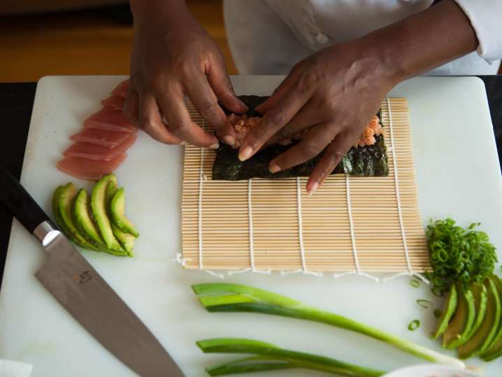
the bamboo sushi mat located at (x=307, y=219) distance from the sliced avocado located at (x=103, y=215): 21.4 centimeters
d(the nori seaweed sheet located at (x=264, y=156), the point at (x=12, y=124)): 30.6 centimeters
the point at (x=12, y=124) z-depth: 89.4 centimeters
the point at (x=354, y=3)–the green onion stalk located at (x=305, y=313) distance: 32.1 centimeters
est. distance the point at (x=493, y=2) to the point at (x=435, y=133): 16.0 centimeters
